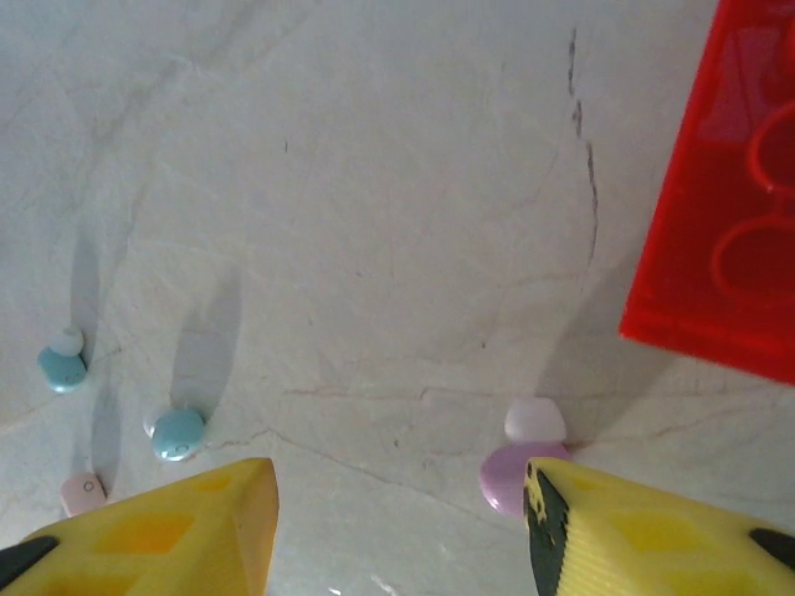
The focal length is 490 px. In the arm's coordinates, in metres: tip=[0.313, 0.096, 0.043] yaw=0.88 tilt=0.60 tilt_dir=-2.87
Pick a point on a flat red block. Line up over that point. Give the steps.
Flat red block: at (733, 186)
Going straight down, the gripper lands at: (465, 423)
Offset right in the picture ≈ 0.051 m
Offset up in the picture ≈ 0.053 m
Picture right, in the arm's axes = (cos(yaw), sin(yaw)) = (cos(0.88), sin(0.88)) = (0.637, 0.771)
Picture up, in the arm's axes = (-sin(yaw), cos(yaw)) = (-0.771, 0.637)
Move = offset right × picture right + offset up × picture up = 0.051 × (0.637, 0.771) + 0.053 × (-0.771, 0.637) = (-0.008, 0.073) m
Goal = tip + move = (0.313, 0.096) + (-0.008, 0.073) = (0.305, 0.169) m
Distance to move = √((-0.008)² + 0.073²) = 0.073 m
Lined up to begin with (within 0.02 m)? 0.073 ≥ 0.02, so no
